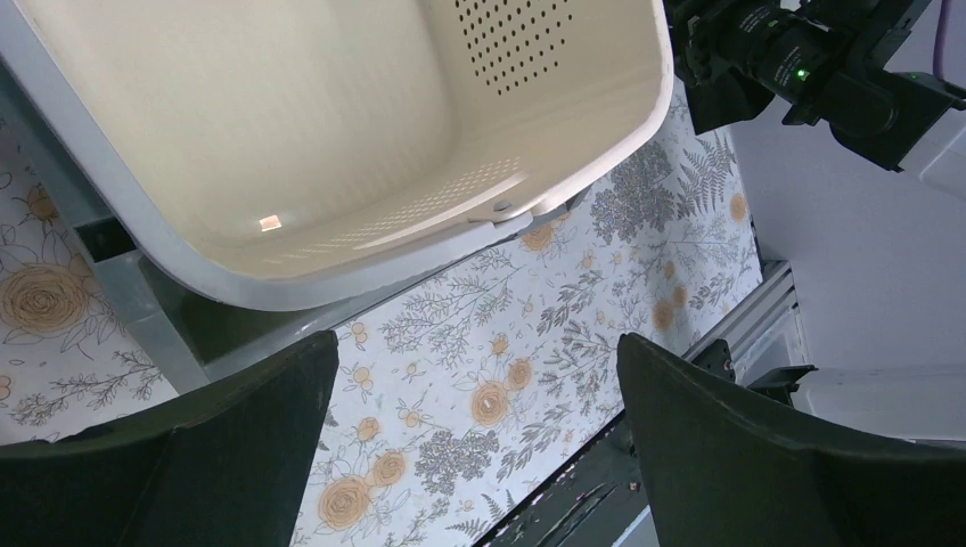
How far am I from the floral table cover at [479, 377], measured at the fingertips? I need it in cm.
30.4
